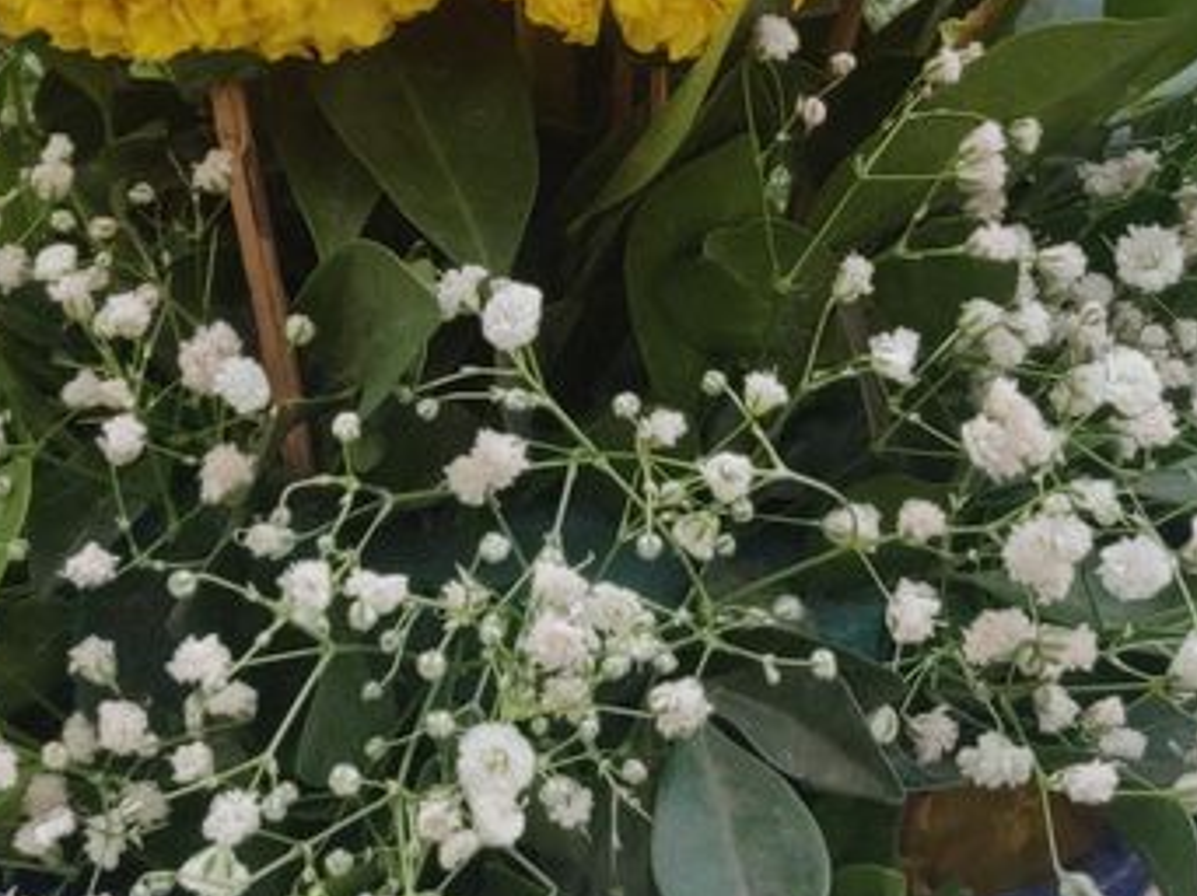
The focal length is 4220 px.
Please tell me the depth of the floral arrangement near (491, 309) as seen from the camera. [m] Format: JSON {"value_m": 0.612}
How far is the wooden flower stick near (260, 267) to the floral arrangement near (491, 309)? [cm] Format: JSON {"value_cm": 5.3}
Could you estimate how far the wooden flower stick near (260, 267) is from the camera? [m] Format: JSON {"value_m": 0.651}
